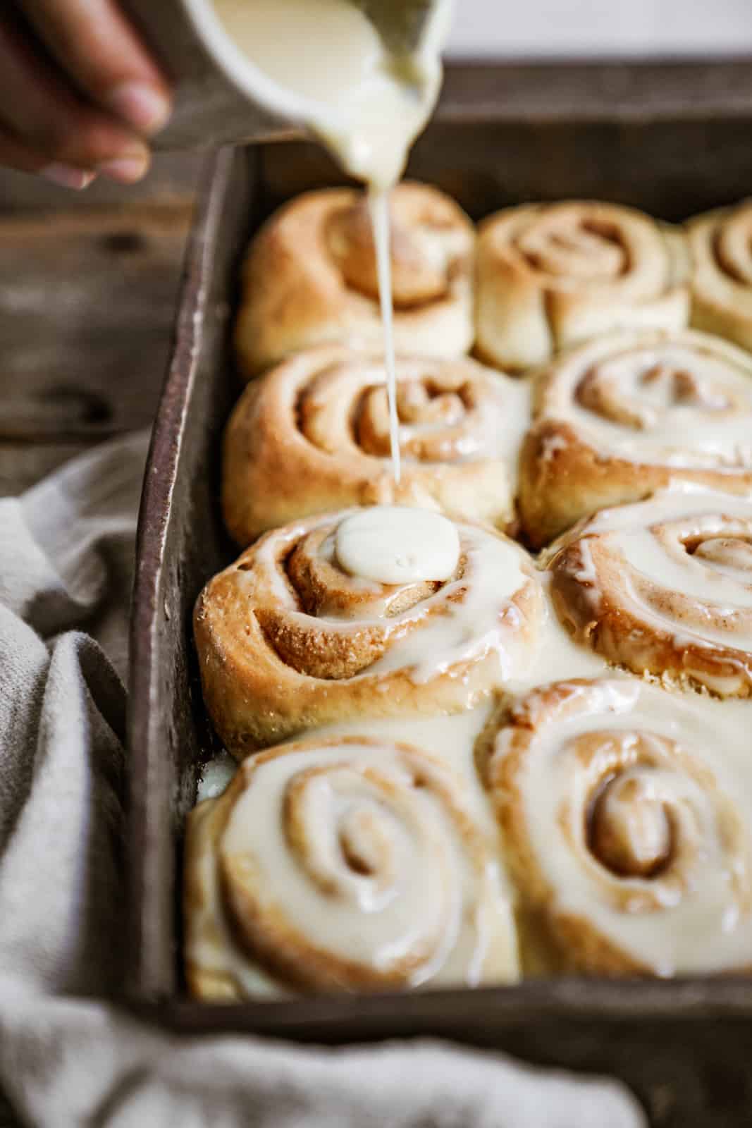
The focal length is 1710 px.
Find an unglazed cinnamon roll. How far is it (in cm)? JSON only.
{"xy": [363, 625], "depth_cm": 40.0}
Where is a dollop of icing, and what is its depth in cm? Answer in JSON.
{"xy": [398, 545], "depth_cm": 41.5}
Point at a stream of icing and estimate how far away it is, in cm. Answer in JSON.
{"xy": [387, 316], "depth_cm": 43.9}
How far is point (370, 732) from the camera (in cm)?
38.8
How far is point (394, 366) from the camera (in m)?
0.497
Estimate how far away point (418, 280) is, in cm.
53.6
